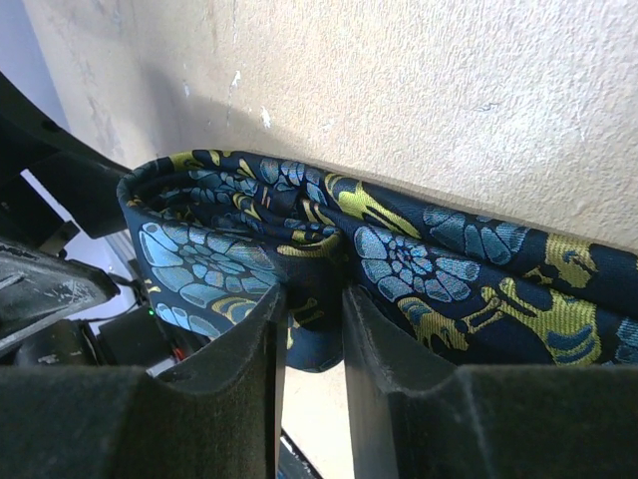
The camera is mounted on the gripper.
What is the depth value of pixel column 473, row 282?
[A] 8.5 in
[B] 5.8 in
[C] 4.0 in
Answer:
C
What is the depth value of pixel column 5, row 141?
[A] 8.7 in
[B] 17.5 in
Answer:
A
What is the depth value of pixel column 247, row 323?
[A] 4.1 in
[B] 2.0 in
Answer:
A
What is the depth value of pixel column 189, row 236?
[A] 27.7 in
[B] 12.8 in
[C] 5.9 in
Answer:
C
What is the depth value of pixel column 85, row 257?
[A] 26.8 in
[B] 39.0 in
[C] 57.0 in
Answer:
A
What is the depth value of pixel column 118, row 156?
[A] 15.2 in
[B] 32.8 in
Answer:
A
